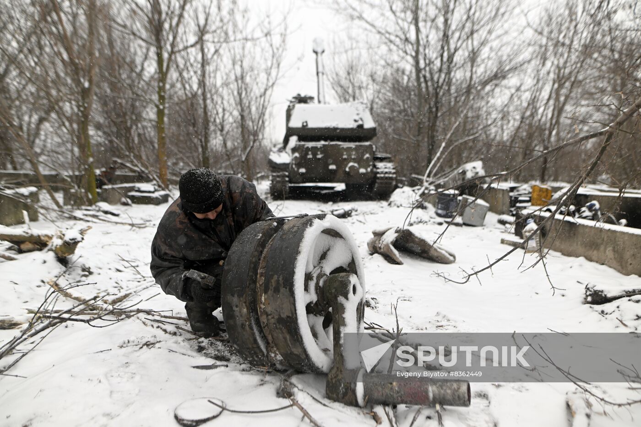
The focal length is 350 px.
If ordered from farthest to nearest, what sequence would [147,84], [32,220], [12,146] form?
1. [147,84]
2. [12,146]
3. [32,220]

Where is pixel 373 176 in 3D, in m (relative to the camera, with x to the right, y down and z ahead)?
(1.47, -1.02, 9.82)

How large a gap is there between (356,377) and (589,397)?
4.01ft

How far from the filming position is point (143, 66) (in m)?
10.8

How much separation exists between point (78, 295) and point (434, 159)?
29.0ft

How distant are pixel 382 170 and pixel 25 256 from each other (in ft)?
25.8

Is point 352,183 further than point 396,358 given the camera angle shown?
Yes

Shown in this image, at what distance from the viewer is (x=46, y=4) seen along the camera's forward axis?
6.24 m

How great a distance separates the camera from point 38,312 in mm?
2459

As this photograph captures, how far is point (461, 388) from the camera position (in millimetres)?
1558

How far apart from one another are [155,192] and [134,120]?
291 centimetres

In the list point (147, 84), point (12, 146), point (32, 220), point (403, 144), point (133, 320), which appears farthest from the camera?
point (403, 144)

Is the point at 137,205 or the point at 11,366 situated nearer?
the point at 11,366

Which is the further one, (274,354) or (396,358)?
(396,358)

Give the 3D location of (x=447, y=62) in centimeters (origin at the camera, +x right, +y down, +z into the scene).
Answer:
(387, -461, 1083)

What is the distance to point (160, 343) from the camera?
7.59ft

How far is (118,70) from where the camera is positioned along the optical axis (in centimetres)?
955

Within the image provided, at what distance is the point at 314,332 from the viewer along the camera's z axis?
2018 mm

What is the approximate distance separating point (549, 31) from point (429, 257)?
412 inches

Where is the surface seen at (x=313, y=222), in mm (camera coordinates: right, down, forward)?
(-37, 48, 1853)

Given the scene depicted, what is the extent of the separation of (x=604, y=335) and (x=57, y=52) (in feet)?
28.8

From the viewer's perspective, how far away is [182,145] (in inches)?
538

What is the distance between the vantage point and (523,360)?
2.20 meters
